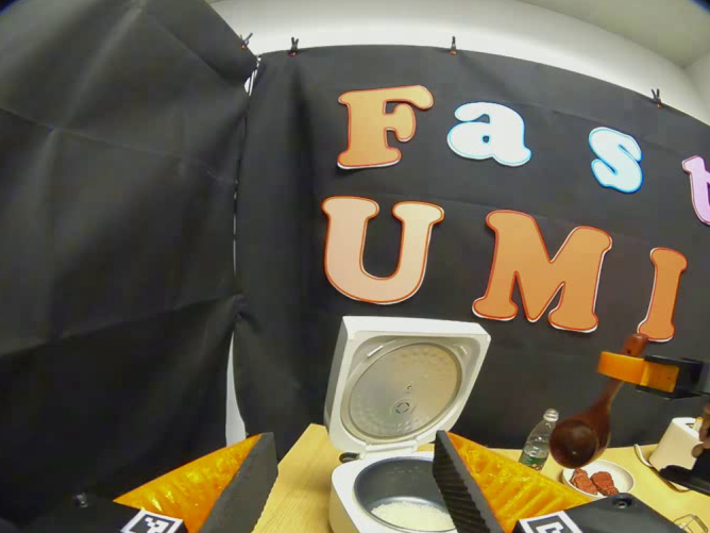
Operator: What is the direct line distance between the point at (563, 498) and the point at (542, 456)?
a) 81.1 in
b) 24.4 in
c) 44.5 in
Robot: b)
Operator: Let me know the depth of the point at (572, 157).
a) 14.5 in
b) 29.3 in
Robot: b)
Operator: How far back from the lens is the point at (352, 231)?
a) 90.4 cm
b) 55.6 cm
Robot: a)
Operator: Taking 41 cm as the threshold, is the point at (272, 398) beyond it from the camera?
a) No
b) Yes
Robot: b)
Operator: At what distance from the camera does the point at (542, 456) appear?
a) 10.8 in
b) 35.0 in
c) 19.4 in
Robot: c)
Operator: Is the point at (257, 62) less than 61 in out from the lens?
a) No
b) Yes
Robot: b)
